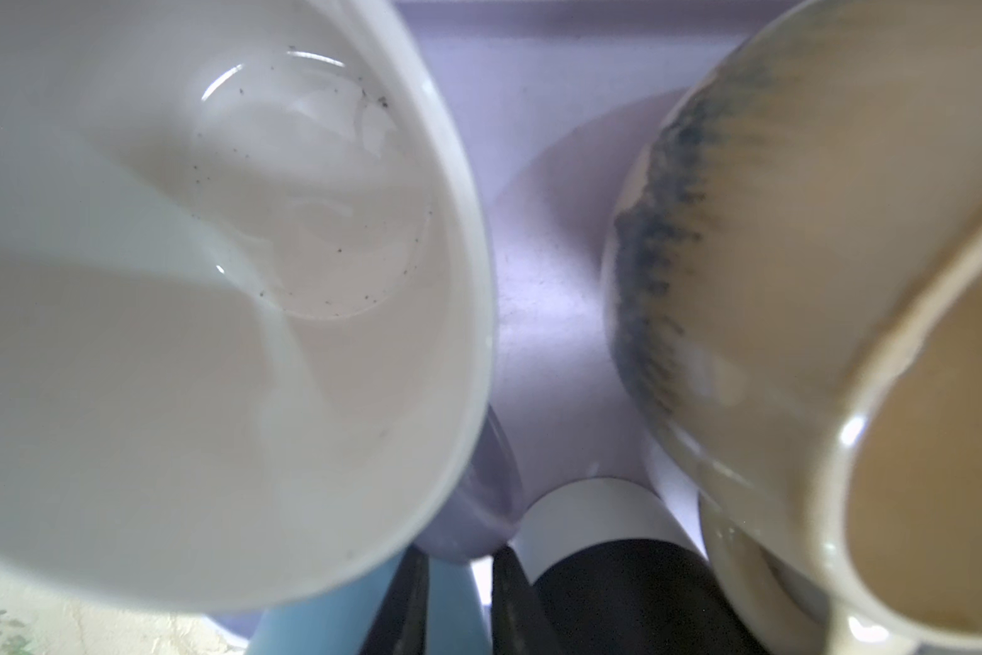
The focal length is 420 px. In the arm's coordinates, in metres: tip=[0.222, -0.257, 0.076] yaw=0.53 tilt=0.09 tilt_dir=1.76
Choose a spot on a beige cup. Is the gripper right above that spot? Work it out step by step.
Beige cup: pixel (845, 262)
Where the gripper would land: (455, 558)
Offset right in the image ≈ 0.042 m
Offset up in the image ≈ 0.072 m
Image right, in the arm's axes = (cos(yaw), sin(yaw)) = (cos(0.53), sin(0.53)) = (0.863, 0.506)
Image up, in the arm's axes = (-sin(yaw), cos(yaw)) = (-0.506, 0.863)
Move = offset right · image right + offset up · image up = 0.042 · (0.863, 0.506) + 0.072 · (-0.506, 0.863) = (0.000, 0.083) m
Target = tip + move = (0.222, -0.257) + (0.000, 0.083) = (0.222, -0.174) m
Distance to move = √(0.000² + 0.083²) = 0.083 m
Lined up (within 0.02 m)? 0.083 ≥ 0.02, so no
